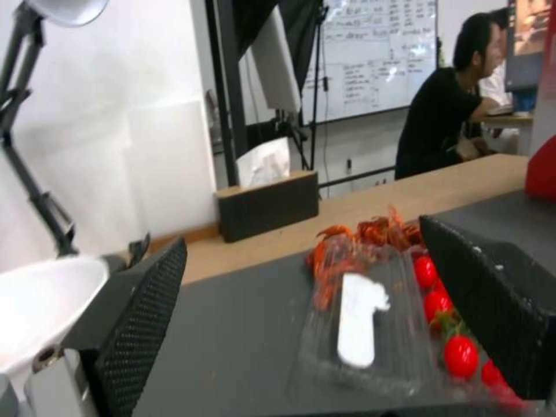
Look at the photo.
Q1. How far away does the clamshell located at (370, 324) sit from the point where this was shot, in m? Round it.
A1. 0.29 meters

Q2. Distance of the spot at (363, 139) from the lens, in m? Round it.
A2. 2.97 meters

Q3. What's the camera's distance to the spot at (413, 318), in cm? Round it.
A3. 28 centimeters

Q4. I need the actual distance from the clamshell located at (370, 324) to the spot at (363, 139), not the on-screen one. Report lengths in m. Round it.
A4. 2.87 meters

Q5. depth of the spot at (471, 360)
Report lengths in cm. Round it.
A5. 23 centimeters

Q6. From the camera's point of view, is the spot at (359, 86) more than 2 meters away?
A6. yep

